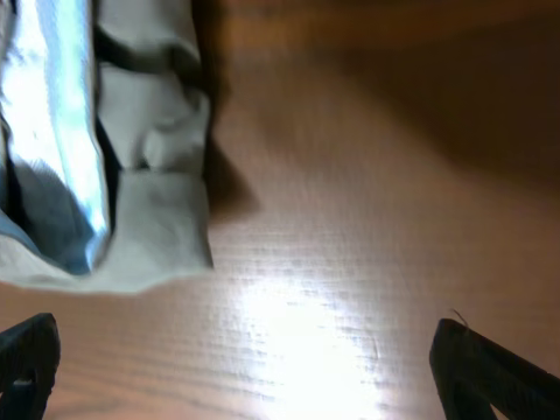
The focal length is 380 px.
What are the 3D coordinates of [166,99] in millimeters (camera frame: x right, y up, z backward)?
(-44, 43, -142)

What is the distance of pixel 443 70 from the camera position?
15.1 cm

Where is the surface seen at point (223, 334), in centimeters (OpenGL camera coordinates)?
(-3.0, -6.4, -19.4)

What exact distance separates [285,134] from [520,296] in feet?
0.38

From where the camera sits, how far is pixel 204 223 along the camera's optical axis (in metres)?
0.16

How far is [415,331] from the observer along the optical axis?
172mm

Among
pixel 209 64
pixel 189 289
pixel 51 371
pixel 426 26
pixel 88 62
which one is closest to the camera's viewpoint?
pixel 51 371

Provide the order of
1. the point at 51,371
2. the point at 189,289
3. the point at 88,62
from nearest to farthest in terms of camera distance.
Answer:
the point at 51,371, the point at 88,62, the point at 189,289

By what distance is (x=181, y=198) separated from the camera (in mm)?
153

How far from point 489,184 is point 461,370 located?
0.09 m

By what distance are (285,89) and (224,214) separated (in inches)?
2.51

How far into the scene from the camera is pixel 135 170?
0.14m

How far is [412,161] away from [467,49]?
45 millimetres

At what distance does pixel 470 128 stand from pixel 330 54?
62 millimetres

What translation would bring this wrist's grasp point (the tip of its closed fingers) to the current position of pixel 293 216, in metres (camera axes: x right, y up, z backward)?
(0.015, 0.032, -0.080)

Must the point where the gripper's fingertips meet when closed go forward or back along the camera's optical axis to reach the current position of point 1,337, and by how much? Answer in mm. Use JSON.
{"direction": "back", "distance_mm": 23}

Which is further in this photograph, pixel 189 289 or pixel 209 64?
pixel 189 289

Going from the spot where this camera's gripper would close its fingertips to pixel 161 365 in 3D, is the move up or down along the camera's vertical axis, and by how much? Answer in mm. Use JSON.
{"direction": "down", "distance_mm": 53}

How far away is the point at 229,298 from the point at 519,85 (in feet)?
0.50

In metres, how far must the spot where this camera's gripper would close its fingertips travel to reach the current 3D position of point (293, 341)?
0.10

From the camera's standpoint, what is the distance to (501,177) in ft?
0.50

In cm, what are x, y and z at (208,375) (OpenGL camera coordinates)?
(-3.9, -8.9, -20.1)

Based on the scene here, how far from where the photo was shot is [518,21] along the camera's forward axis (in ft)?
0.47

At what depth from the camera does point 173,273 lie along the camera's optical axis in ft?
0.49

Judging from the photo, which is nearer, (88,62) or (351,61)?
(88,62)

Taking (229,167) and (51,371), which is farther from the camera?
(229,167)

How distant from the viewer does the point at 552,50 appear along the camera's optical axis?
0.467 ft
